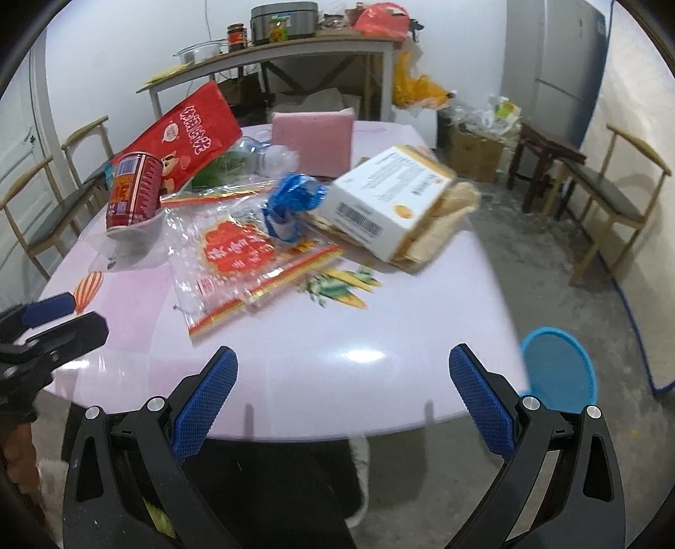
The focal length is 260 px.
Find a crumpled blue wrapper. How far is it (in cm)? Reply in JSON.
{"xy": [291, 198], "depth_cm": 22.3}
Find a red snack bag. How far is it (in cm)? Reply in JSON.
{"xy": [190, 131], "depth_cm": 27.0}
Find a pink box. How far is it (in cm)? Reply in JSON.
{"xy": [312, 139], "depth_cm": 29.4}
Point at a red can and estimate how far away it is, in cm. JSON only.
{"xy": [133, 190], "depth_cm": 22.2}
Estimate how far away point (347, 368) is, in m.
0.18
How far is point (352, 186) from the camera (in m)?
0.23
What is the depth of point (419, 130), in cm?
142.7
